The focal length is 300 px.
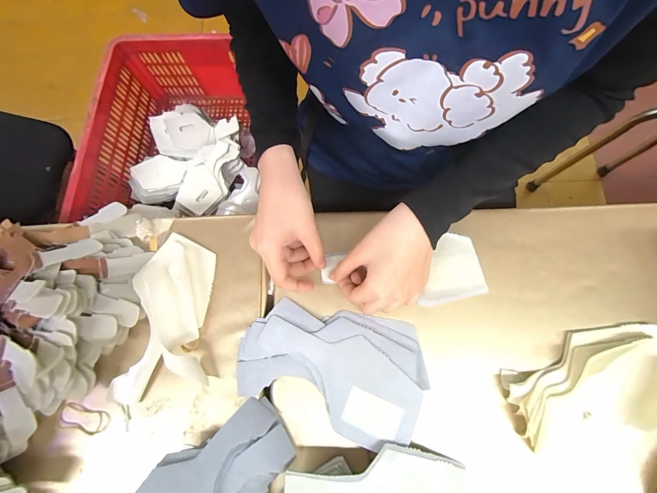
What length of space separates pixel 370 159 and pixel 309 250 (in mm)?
175

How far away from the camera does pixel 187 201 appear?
2.240ft

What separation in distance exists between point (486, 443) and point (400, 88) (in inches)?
13.85

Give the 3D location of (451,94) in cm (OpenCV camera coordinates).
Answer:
(10.3, -12.7, 25.2)

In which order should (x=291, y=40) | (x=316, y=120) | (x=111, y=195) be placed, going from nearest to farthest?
(x=291, y=40), (x=316, y=120), (x=111, y=195)

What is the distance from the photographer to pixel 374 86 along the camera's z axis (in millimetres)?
265

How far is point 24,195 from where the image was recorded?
0.955 meters

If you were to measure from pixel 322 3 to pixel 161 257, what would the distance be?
0.301m

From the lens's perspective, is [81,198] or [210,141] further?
[210,141]

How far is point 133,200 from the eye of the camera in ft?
2.446

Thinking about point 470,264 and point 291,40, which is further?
point 470,264

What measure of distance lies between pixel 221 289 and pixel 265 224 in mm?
106

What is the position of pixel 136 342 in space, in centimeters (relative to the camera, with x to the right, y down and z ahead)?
(-22.0, 11.0, 34.6)

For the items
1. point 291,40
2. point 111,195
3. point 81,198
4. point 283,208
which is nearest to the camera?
point 291,40

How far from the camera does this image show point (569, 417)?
12.22 inches

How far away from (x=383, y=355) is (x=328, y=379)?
0.205 feet

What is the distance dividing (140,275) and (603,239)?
53.5 centimetres

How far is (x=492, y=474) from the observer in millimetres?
294

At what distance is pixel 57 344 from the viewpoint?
0.299m

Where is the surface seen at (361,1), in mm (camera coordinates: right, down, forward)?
(23, -168, 206)

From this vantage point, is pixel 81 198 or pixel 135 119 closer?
pixel 81 198

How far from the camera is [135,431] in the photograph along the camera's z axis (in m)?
0.318

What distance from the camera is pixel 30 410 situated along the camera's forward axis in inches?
12.38
